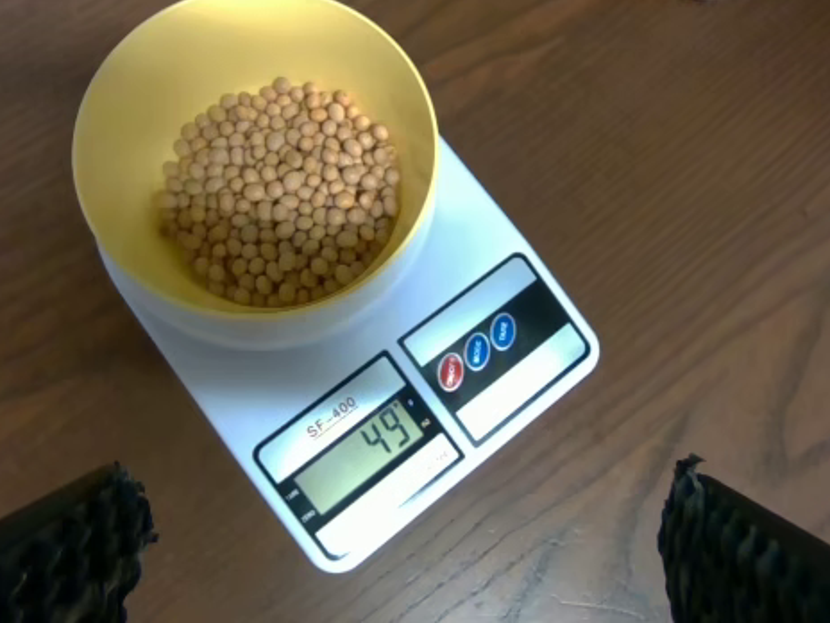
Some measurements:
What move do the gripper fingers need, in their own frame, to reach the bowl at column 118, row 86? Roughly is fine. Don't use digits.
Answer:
left four inches, up two inches, forward five inches
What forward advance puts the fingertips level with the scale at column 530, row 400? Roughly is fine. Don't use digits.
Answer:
five inches
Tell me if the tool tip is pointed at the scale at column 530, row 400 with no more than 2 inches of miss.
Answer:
no
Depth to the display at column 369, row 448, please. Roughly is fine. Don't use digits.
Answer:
nine inches
